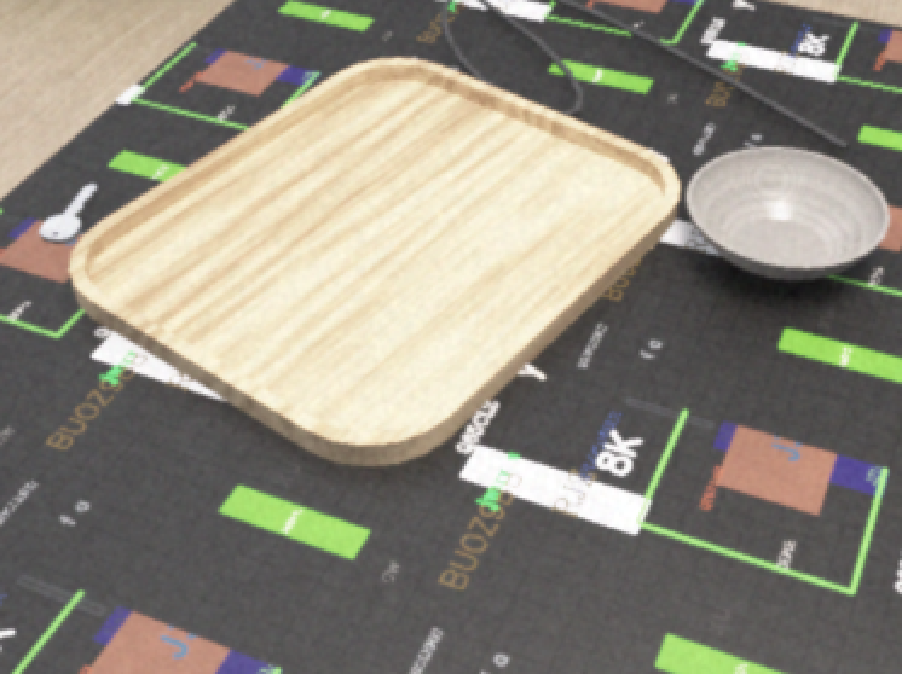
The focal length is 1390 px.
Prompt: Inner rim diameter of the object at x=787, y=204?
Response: 10.2 centimetres

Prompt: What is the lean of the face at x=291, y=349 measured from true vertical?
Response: 90 deg

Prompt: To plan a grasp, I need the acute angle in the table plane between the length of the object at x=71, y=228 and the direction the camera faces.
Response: 15 deg

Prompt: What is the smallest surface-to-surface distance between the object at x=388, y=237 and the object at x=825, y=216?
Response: 1.3 centimetres

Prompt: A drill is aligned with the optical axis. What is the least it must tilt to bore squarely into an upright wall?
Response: 42 deg

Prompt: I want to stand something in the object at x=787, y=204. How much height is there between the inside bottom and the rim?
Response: 2.9 centimetres

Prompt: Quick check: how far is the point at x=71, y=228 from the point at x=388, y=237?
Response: 17.6 centimetres

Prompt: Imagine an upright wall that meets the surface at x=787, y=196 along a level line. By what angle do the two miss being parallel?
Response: 50 deg

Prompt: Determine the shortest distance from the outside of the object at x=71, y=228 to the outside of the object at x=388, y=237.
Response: 1.7 centimetres

